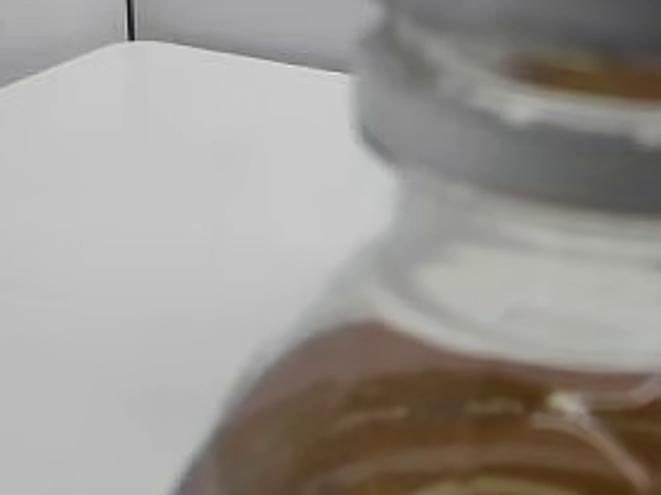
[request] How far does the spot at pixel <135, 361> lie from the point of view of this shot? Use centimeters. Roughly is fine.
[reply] Close to 42 cm.
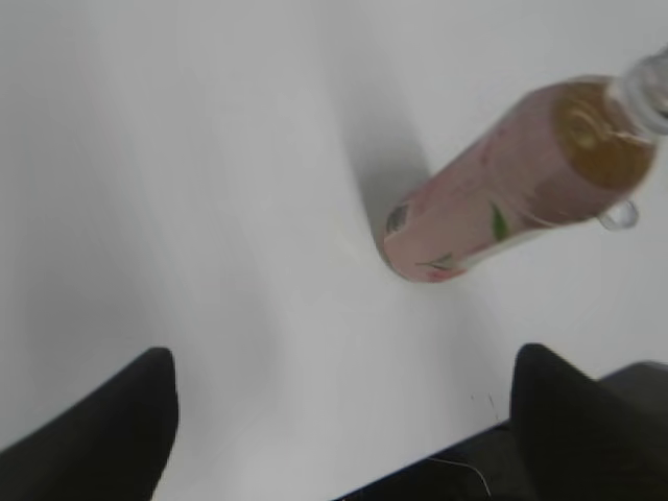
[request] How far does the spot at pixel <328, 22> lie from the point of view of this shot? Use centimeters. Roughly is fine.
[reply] Close to 38 cm.
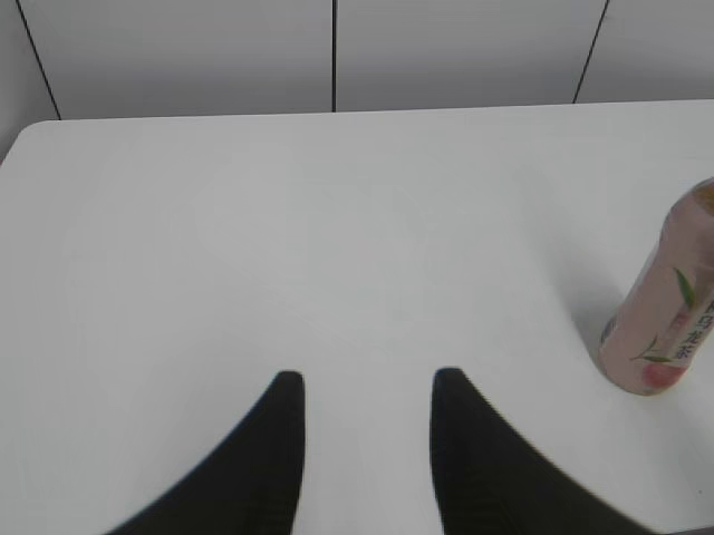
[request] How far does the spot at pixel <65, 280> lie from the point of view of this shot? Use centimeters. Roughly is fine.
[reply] Close to 50 cm.
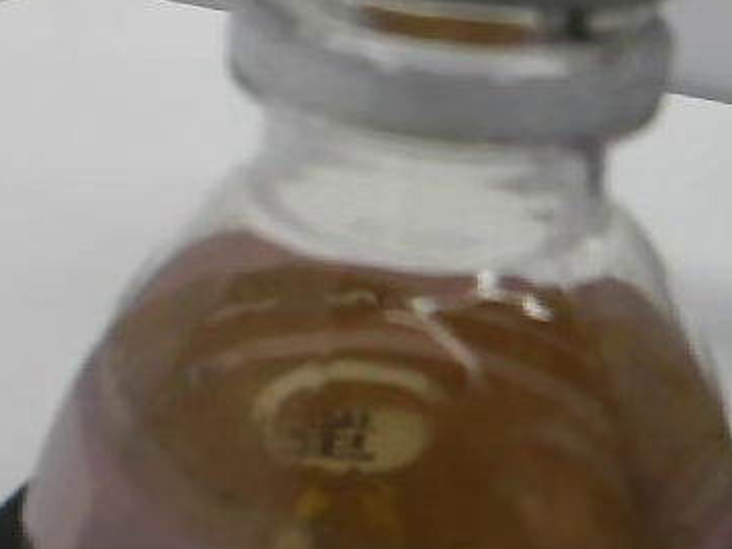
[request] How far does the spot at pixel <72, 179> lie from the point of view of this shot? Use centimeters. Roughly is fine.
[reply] Close to 47 cm.
